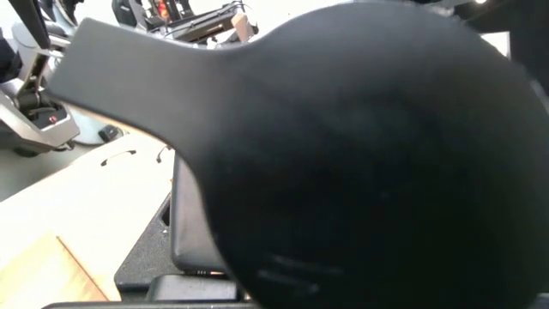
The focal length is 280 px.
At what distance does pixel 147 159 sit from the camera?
2.348ft

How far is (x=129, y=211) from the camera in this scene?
1.797 feet

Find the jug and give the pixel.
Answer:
(344, 154)

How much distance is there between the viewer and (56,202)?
0.59 m

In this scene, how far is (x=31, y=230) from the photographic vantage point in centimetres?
48.8

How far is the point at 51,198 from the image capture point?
64.4 cm

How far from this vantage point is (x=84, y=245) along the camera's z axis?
0.56 metres

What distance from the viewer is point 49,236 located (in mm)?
513

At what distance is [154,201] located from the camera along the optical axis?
544mm

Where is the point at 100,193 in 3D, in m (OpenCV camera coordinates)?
(-0.335, 0.078, 0.540)
